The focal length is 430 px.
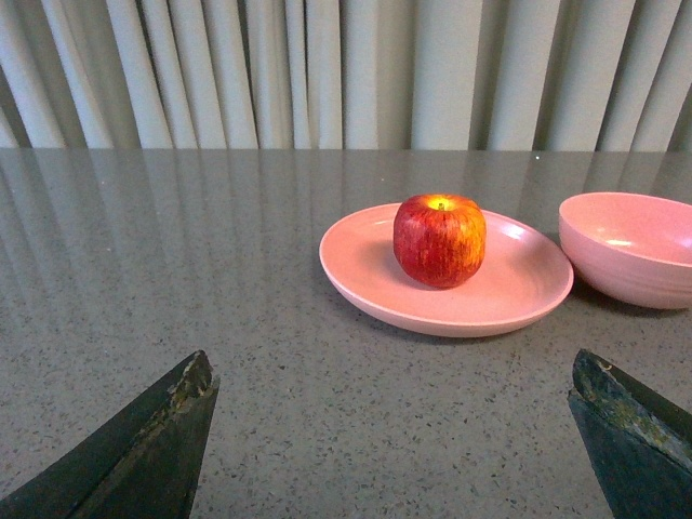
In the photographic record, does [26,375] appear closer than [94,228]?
Yes

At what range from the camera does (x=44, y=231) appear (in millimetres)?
431

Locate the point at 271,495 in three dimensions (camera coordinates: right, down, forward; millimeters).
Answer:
(-33, 103, 192)

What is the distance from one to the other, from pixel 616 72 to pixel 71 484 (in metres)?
0.826

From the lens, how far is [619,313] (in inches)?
12.42

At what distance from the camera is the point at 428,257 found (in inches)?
11.94

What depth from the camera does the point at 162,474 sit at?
0.251 ft

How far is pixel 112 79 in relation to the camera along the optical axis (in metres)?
0.676

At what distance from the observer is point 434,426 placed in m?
0.225

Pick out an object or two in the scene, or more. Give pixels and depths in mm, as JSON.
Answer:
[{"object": "bowl", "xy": [634, 242], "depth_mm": 385}, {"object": "plate", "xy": [367, 271], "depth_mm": 353}, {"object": "apple", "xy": [438, 240], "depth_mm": 296}]

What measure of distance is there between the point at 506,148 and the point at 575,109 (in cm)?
11.6

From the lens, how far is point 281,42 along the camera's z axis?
0.637m

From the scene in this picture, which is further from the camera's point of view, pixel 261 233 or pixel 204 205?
pixel 204 205

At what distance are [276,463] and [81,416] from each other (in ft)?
0.367

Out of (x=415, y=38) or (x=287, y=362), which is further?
(x=415, y=38)

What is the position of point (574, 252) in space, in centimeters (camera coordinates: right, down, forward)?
(17.1, -1.0, 32.0)

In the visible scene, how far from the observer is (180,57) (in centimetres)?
64.2

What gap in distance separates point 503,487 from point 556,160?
601mm
